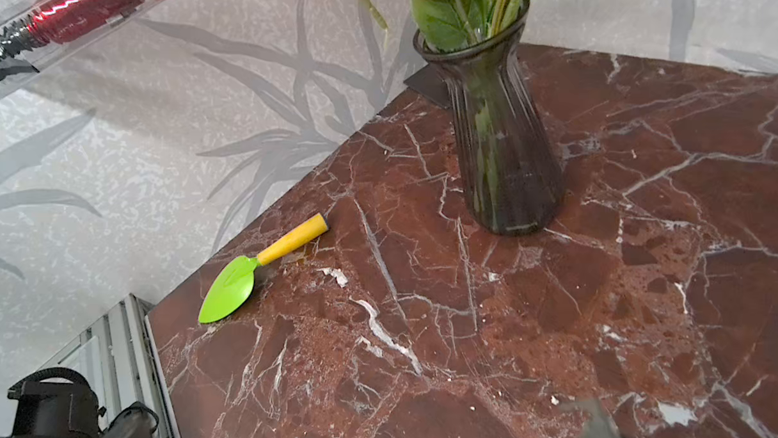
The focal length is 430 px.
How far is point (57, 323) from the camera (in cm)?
65.3
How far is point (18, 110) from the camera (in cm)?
54.6
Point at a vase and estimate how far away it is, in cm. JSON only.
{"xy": [508, 163], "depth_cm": 41.4}
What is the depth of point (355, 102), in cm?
80.2
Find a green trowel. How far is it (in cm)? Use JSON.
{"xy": [231, 289], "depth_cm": 57.5}
